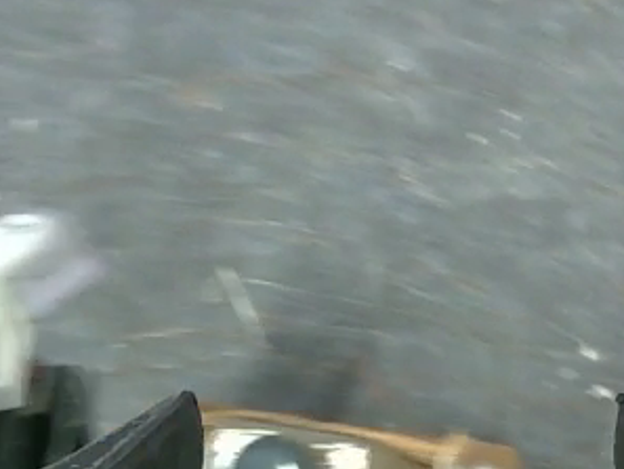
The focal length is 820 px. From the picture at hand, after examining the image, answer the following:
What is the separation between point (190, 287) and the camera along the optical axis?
21.95 inches

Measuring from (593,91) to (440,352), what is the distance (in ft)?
0.65

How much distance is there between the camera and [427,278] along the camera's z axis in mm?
514

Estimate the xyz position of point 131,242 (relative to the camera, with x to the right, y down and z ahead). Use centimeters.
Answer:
(-12.1, 0.7, 58.1)

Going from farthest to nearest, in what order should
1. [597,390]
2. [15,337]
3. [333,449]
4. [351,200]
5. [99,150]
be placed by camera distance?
[99,150], [351,200], [597,390], [333,449], [15,337]

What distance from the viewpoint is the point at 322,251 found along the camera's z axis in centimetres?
54.0

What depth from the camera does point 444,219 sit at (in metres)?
0.53

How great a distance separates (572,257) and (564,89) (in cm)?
11.6

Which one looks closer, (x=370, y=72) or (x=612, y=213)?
(x=612, y=213)

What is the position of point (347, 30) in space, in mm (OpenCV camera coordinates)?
(27, -141, 595)

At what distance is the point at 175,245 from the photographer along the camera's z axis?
1.875ft

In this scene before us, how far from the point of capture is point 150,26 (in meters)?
0.64

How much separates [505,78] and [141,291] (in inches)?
11.06

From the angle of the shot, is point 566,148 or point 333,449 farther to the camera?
point 566,148

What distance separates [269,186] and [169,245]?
79mm

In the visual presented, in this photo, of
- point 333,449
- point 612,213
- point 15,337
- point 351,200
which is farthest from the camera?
point 351,200

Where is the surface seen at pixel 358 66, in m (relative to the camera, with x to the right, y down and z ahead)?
(0.033, -0.115, 0.582)

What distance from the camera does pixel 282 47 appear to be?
60.5 cm

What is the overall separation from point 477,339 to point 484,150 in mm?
127

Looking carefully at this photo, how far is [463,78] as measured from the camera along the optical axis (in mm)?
557

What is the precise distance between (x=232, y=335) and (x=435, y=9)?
0.865 ft

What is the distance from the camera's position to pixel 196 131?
59.9cm

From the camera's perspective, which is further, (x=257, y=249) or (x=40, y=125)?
(x=40, y=125)
